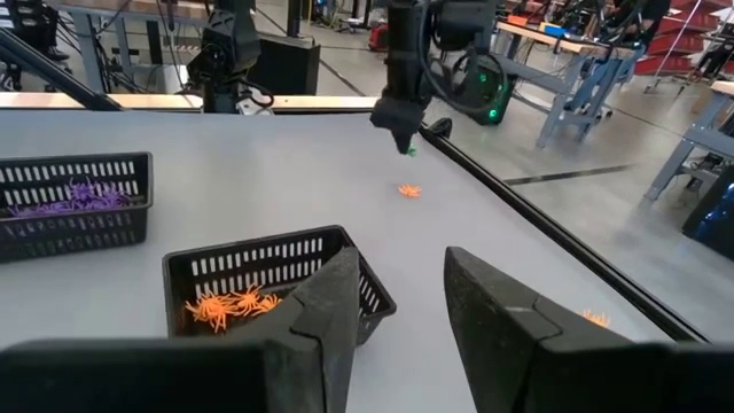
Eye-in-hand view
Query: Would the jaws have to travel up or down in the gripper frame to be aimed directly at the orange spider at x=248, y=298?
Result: down
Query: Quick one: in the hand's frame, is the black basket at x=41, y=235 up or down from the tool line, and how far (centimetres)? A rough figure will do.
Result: down by 8 centimetres
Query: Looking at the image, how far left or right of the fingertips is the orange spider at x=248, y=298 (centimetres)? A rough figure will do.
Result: left by 11 centimetres
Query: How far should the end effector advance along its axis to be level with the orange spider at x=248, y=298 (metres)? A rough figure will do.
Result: 0.17 metres
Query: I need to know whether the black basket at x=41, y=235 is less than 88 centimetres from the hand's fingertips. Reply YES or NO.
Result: YES
